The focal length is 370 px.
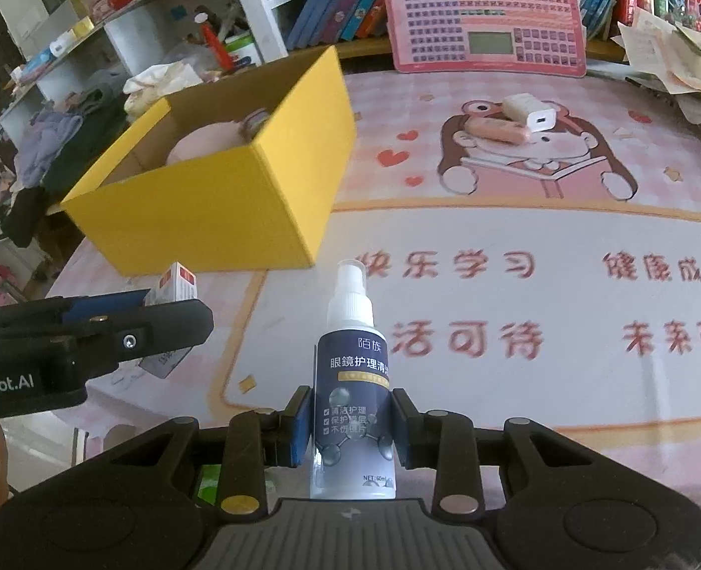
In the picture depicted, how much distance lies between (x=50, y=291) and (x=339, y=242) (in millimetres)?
434

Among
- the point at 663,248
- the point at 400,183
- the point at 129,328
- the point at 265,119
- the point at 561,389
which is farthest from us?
the point at 265,119

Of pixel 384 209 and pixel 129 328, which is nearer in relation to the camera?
pixel 129 328

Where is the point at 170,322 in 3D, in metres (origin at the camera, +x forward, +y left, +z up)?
(0.129, 0.068, -0.013)

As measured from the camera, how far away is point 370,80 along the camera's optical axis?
54.3 cm

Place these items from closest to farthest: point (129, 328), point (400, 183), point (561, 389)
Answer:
1. point (129, 328)
2. point (561, 389)
3. point (400, 183)

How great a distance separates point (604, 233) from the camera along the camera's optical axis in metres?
0.26

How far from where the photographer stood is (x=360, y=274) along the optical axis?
0.580ft

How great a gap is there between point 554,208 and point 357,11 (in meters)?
0.54

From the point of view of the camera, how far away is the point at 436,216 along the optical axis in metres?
0.31

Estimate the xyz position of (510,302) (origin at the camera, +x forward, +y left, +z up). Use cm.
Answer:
(24.0, -11.0, -1.1)

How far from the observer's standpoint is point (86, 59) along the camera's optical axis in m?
0.85

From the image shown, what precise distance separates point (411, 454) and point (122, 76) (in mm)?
870

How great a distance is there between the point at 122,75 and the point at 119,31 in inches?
7.29

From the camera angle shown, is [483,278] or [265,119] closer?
[483,278]

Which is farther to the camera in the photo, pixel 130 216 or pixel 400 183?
pixel 400 183

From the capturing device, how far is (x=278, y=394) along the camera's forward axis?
238 millimetres

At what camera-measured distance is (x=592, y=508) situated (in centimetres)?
4.5

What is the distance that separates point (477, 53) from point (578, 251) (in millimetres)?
411

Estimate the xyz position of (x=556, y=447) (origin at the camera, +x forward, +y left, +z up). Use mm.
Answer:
(73, -49, -38)

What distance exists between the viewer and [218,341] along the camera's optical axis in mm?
278

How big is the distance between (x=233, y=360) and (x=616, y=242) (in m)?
0.32

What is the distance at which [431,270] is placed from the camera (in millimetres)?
273
